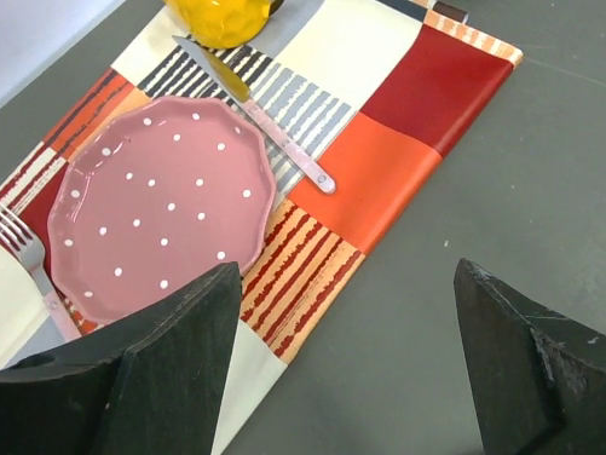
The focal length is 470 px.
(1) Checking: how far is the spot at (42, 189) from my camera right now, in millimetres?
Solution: 437mm
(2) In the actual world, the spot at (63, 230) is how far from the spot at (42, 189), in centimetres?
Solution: 5.7cm
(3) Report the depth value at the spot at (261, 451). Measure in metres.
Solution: 0.324m
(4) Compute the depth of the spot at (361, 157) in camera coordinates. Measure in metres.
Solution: 0.362m
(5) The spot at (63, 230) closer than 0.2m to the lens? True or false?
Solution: false
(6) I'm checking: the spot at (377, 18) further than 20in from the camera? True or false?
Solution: false
